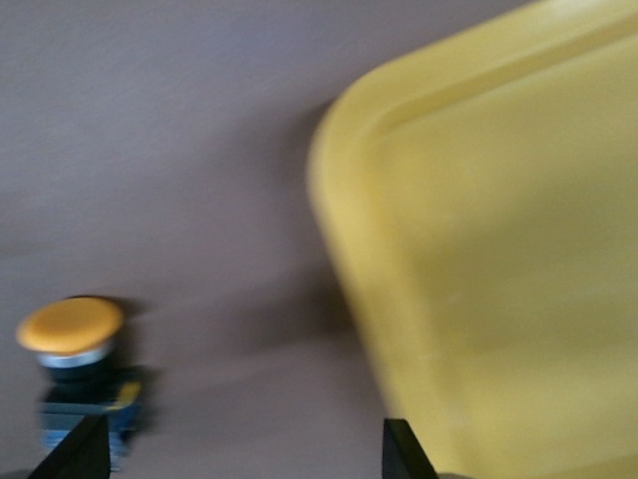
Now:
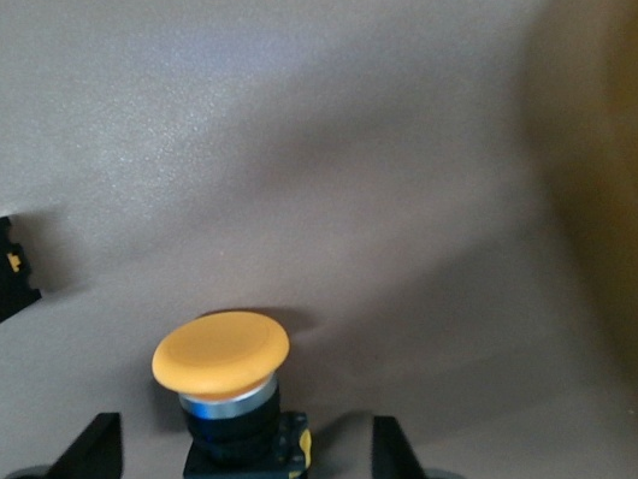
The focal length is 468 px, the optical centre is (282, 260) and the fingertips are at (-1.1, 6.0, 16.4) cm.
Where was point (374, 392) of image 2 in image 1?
[190, 359]
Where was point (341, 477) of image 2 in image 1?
[165, 415]
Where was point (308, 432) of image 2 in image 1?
[138, 382]
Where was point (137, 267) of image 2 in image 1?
[24, 260]
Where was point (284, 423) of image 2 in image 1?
[119, 374]
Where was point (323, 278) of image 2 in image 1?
[154, 282]
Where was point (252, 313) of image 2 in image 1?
[100, 300]
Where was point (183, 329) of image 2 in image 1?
[48, 307]
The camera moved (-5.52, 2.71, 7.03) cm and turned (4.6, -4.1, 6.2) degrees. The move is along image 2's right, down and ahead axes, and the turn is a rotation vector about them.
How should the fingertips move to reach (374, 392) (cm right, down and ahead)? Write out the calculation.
Match in image 1: (190, 359)
Lens distortion: small
Corrected for the turn = (190, 359) rotated by (-4.6, 4.1, -6.2) degrees = (236, 405)
Disparity in x = 236 − 374 = -138 px
Pixels from centre = 236 − 282 = -46 px
Depth = (focal length × move right − pixels from centre × move ahead) / disparity = (468 × (-5.52) − (-46) × 7.03) / (-138) = (-2583.36 − (-323.38)) / (-138) = -2259.98 / (-138) = 16.4 cm
Right of the camera = (x − centre x) × depth / focal length = (374 − 282) × 16.4 / 468 = 3.2 cm
Down from the camera = (y − centre y) × depth / focal length = (392 − 260) × 16.4 / 468 = 4.6 cm
From the fingertips = (right, down, depth) − fingertips = (3.2, 4.6, 16.4) − (-1.1, 6.0, 16.4) = (4.3, -1.4, 0.0) cm
Between the fingers? maybe
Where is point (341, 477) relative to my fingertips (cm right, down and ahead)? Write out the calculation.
Match in image 1: (165, 415)
Lens distortion: small
Corrected for the turn = (165, 415) rotated by (-4.6, 4.1, -6.2) degrees = (217, 466)
Disparity in x = 217 − 341 = -124 px
Pixels from centre = 217 − 282 = -65 px
Depth = (focal length × move right − pixels from centre × move ahead) / disparity = (468 × (-5.52) − (-65) × 7.03) / (-124) = (-2583.36 − (-456.95)) / (-124) = -2126.41 / (-124) = 17.1 cm
Right of the camera = (x − centre x) × depth / focal length = (341 − 282) × 17.1 / 468 = 2.2 cm
Down from the camera = (y − centre y) × depth / focal length = (477 − 260) × 17.1 / 468 = 7.9 cm
From the fingertips = (right, down, depth) − fingertips = (2.2, 7.9, 17.1) − (-1.1, 6.0, 16.4) = (3.3, 1.9, 0.7) cm
Between the fingers? no
